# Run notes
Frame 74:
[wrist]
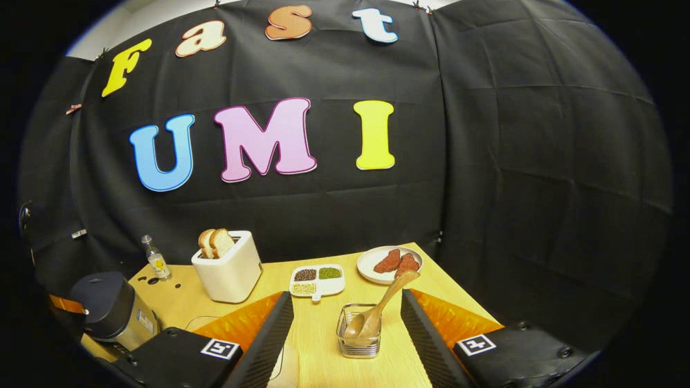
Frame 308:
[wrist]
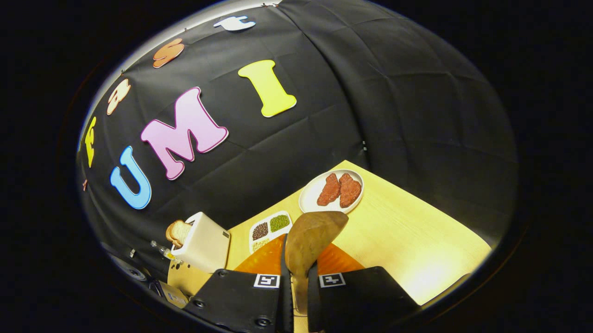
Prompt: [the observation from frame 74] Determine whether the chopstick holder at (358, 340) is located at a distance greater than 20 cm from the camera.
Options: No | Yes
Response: Yes

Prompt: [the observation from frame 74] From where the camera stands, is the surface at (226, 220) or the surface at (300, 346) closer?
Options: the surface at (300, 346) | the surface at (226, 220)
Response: the surface at (300, 346)

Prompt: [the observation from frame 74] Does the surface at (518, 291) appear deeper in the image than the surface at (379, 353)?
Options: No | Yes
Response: Yes

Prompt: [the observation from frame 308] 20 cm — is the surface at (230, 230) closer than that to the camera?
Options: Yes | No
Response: No

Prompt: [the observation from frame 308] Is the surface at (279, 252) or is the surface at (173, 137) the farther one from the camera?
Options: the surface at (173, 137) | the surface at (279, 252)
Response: the surface at (173, 137)

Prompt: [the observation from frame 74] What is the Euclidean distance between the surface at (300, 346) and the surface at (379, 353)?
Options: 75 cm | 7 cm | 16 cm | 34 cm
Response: 16 cm

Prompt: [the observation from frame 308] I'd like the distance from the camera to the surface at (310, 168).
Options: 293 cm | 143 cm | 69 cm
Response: 69 cm

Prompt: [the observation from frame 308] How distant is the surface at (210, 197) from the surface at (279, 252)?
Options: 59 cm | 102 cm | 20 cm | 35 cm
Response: 59 cm

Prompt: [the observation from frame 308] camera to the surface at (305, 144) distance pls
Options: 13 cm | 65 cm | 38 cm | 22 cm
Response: 65 cm

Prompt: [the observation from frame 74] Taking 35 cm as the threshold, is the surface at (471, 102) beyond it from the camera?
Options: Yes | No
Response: Yes

